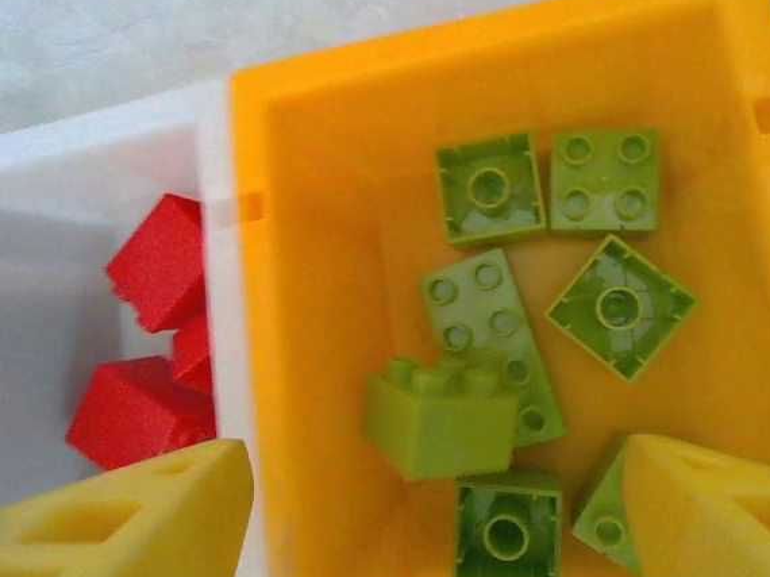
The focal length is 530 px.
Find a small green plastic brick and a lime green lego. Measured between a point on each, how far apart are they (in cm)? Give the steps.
Small green plastic brick: pixel (623, 307), depth ~ 15.6 cm
Lime green lego: pixel (488, 179), depth ~ 16.9 cm
Gap across the image ~ 5.5 cm
Depth gap = 16.9 - 15.6 = 1.3 cm
Total distance = sqrt(gap across the image**2 + depth gap**2) = sqrt(5.5**2 + 1.3**2) = 5.7 cm
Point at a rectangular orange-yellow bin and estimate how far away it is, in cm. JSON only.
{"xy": [673, 50], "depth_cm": 11.3}
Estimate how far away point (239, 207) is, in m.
0.126
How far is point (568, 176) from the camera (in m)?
0.162
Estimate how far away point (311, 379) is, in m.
0.130
